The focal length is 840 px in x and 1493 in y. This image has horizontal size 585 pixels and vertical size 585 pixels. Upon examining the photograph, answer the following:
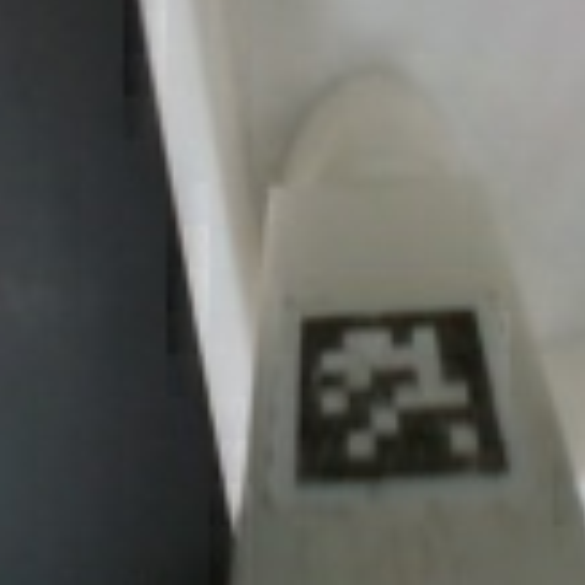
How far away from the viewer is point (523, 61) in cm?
13.8

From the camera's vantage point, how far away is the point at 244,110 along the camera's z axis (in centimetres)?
14.1

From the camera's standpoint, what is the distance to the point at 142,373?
156 millimetres

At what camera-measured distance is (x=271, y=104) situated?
0.462ft

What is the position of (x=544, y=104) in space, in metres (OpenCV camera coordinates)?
(0.043, -0.018, 0.140)

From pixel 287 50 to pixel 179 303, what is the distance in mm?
33

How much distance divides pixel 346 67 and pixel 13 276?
62 mm

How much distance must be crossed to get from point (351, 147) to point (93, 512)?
6.5 cm

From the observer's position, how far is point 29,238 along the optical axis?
15.1 centimetres

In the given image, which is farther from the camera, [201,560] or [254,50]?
[201,560]

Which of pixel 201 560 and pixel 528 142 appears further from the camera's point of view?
pixel 201 560

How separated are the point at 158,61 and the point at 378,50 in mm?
41

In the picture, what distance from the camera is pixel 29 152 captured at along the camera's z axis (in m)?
0.147

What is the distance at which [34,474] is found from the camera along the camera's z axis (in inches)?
6.36

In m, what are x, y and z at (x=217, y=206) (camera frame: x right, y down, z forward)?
(-0.010, -0.007, 0.118)

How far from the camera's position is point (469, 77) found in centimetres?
13.9

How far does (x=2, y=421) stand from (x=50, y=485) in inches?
0.43

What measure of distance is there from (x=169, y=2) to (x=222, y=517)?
0.068 meters

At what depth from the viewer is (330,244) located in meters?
0.097

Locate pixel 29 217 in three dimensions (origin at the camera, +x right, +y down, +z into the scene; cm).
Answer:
(-4.5, -0.7, 15.0)
